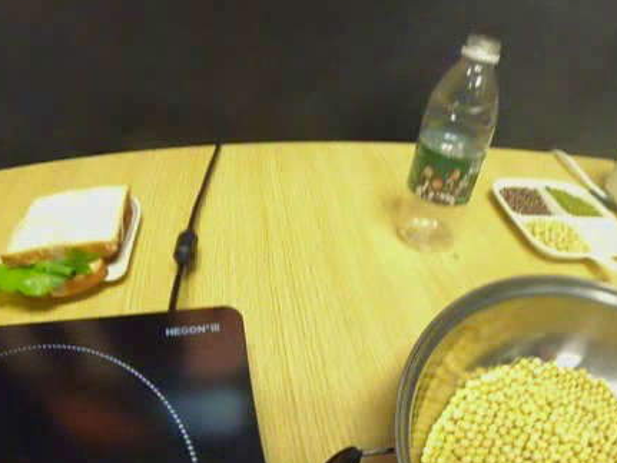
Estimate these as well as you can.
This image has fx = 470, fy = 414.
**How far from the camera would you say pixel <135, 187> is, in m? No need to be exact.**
approximately 0.42 m

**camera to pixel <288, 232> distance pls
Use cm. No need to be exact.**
approximately 36 cm

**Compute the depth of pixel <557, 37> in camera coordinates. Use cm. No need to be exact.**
approximately 52 cm

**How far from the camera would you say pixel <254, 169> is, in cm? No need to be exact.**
approximately 46 cm

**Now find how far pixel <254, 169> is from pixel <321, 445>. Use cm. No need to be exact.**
approximately 32 cm

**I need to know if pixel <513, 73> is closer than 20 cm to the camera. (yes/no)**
no

